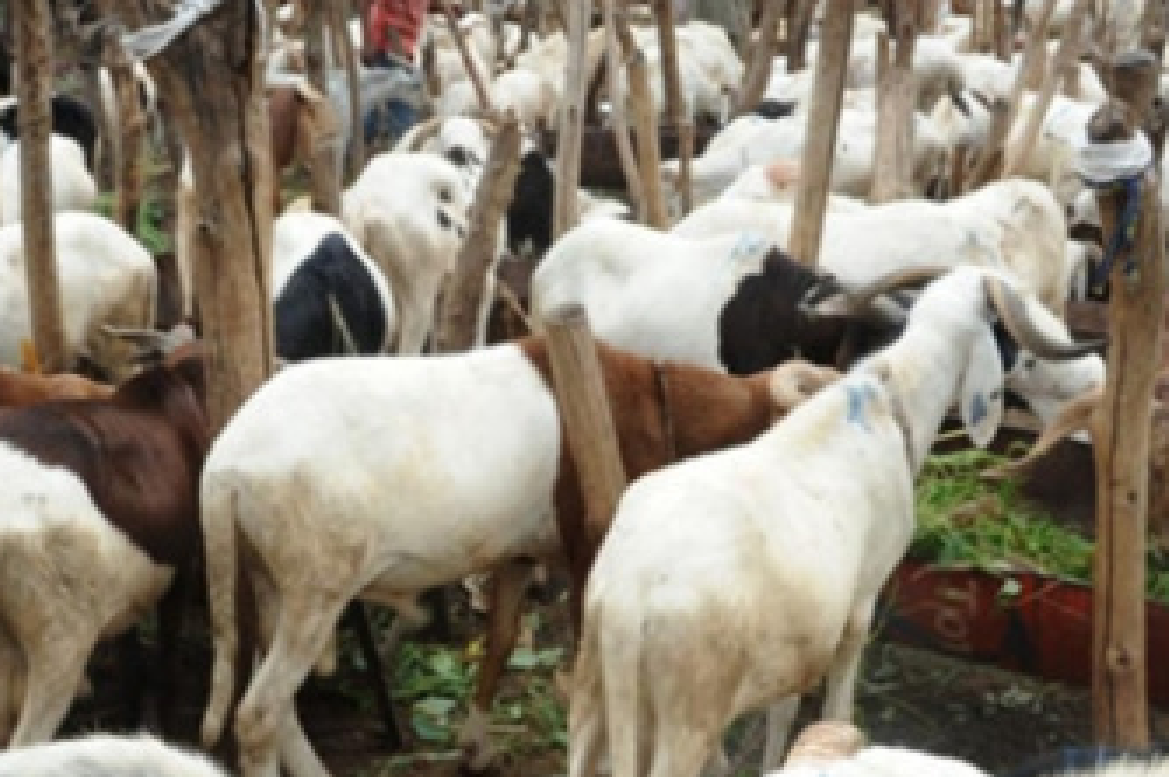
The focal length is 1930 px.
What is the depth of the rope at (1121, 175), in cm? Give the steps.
Opposite edges: (1090, 138), (1127, 256)
Actual size ≈ 32.1 cm
Apparent size = √((1127 - 1090)² + (256 - 138)²) = 124 px
Depth = focal length · actual size / apparent size = 1930 · 32.1 / 124 = 499.6 cm
